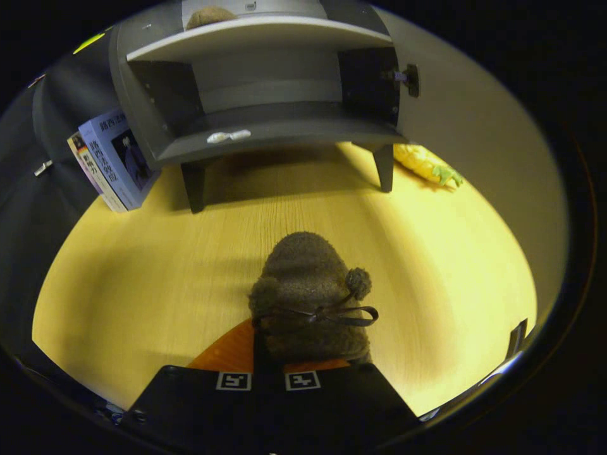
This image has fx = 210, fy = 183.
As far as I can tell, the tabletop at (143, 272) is 9 inches from the camera.
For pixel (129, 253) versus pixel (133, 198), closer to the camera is pixel (129, 253).
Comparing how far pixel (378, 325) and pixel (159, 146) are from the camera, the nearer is pixel (378, 325).
